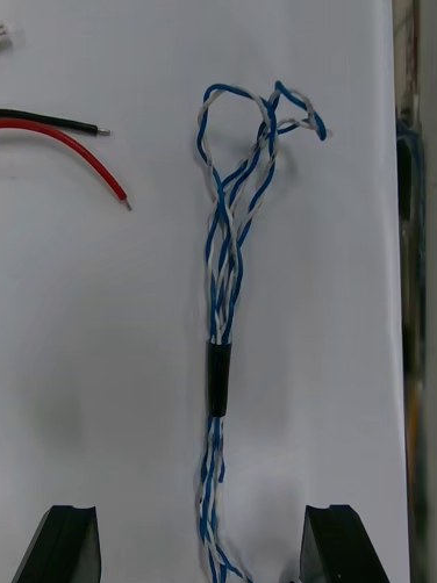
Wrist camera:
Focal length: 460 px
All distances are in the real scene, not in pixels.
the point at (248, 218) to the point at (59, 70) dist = 5.6 centimetres.
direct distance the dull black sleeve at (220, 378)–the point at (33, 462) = 5.6 centimetres.
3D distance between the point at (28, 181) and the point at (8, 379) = 5.1 centimetres.
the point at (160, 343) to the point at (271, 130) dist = 5.9 centimetres.
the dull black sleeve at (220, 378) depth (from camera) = 11.9 centimetres.
